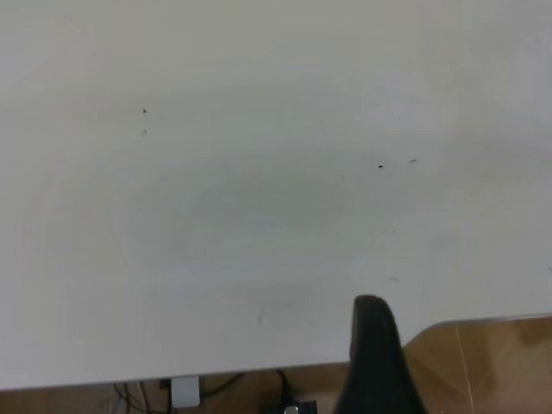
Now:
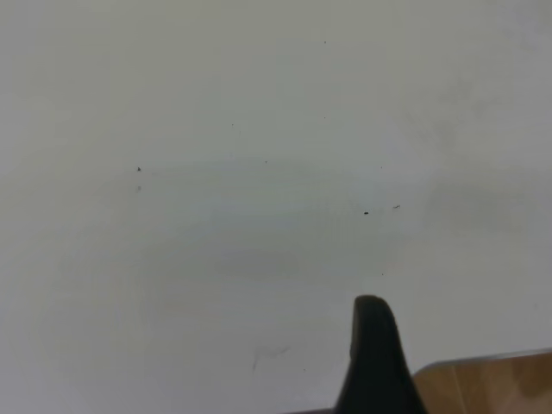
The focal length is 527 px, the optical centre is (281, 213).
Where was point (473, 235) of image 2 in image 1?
[490, 193]
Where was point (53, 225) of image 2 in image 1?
[56, 166]
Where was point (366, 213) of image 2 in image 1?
[380, 166]
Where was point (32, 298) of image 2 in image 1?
[35, 241]
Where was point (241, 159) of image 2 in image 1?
[252, 103]
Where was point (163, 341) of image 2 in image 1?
[168, 289]
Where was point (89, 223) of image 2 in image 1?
[92, 166]
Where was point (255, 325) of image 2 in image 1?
[261, 277]
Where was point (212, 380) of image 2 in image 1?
[216, 330]
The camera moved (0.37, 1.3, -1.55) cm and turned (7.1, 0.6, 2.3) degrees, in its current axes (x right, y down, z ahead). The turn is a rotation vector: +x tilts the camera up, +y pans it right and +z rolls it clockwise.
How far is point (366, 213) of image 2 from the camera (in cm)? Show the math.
In image 1: (380, 166)
Lens distortion: small
With the camera's turn undone = (380, 166) rotated by (-7.1, -0.6, -2.3) degrees = (373, 228)
Parallax in y = 228 - 213 = 15 px
Pixels from centre = 228 - 213 = 15 px
Depth = (focal length × move down - pixels from centre × move ahead) / parallax = (527 × 1.3 - 15 × (-1.55)) / 15 = (685.1 - (-23.25)) / 15 = 708.35 / 15 = 47.2 cm
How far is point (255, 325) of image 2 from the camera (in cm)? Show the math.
In image 1: (261, 277)
Lens distortion: small
With the camera's turn undone = (261, 277) rotated by (-7.1, -0.6, -2.3) degrees = (259, 346)
Parallax in y = 346 - 325 = 21 px
Pixels from centre = 346 - 213 = 133 px
Depth = (focal length × move down - pixels from centre × move ahead) / parallax = (527 × 1.3 - 133 × (-1.55)) / 21 = (685.1 - (-206.15)) / 21 = 891.25 / 21 = 42.4 cm
